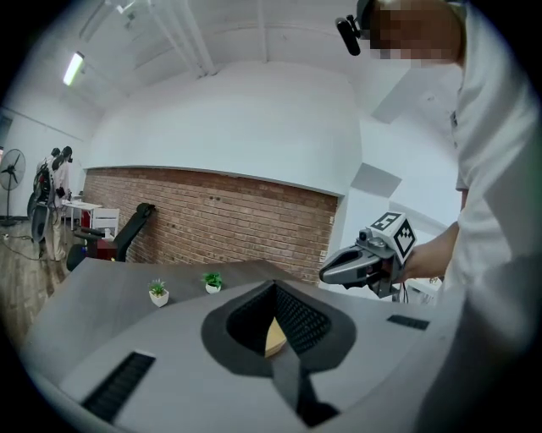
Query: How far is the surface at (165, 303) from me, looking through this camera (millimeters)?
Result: Around 317 millimeters
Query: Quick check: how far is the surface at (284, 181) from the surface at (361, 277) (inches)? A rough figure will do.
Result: Around 35 inches
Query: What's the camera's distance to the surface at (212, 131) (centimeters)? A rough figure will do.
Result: Around 101 centimeters
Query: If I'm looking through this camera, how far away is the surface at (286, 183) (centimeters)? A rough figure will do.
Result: Around 101 centimeters
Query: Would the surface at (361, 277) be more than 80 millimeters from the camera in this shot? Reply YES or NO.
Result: YES
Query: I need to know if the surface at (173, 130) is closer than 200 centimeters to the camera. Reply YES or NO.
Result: YES
